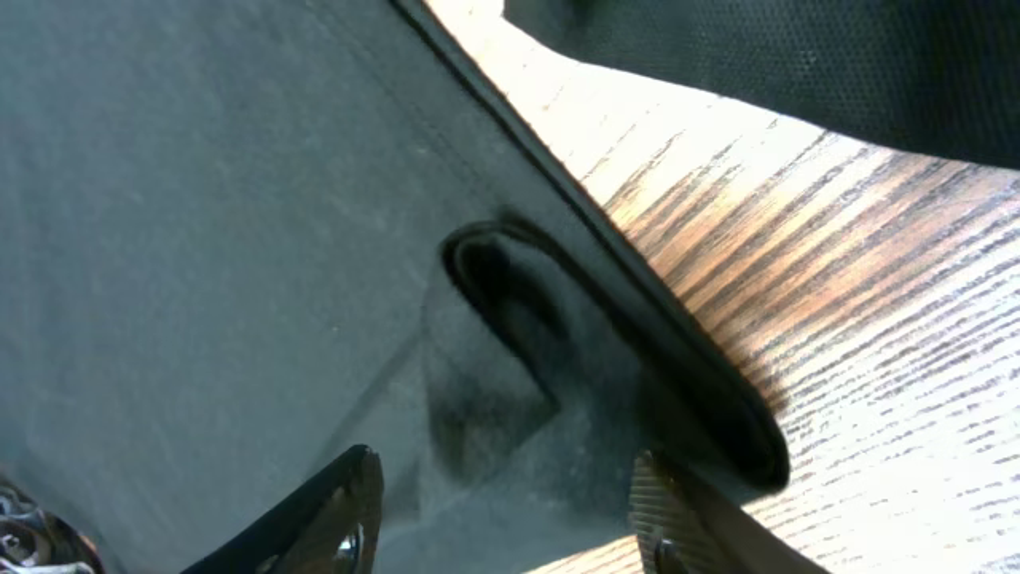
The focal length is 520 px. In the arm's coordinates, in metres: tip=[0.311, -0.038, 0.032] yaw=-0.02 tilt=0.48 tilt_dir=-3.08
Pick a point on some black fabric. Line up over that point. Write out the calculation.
Black fabric: at (890, 70)
Where the gripper would land: (577, 369)
Offset right in the picture: about 0.044 m
Offset up in the picture: about 0.068 m
Picture right, in the arm's axes = (cos(yaw), sin(yaw)) = (cos(-0.02), sin(-0.02)) = (1.000, -0.020)
Picture up, in the arm's axes = (-sin(yaw), cos(yaw)) = (0.020, 1.000)
Move = offset right * picture right + offset up * picture up = 0.044 * (1.000, -0.020) + 0.068 * (0.020, 1.000) = (0.045, 0.067) m
Target = tip + move = (0.311, -0.038) + (0.045, 0.067) = (0.356, 0.029) m
Length of the move = sqrt(0.045^2 + 0.067^2) = 0.081 m
Lined up before moving (within 0.02 m)? 0.081 >= 0.02, so no
